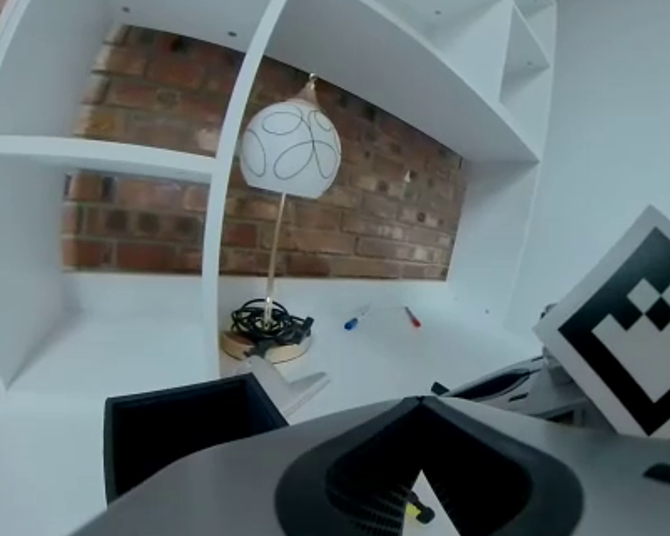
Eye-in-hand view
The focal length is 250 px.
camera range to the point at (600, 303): 5.1 centimeters
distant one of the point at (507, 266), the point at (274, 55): The point at (507, 266)
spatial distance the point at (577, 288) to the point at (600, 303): 1.0 centimeters
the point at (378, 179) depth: 66.9 centimeters
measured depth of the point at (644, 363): 3.6 centimeters
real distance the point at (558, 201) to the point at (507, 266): 23.7 centimeters
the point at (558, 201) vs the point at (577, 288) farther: The point at (558, 201)
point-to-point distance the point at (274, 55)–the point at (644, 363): 61.7 centimeters
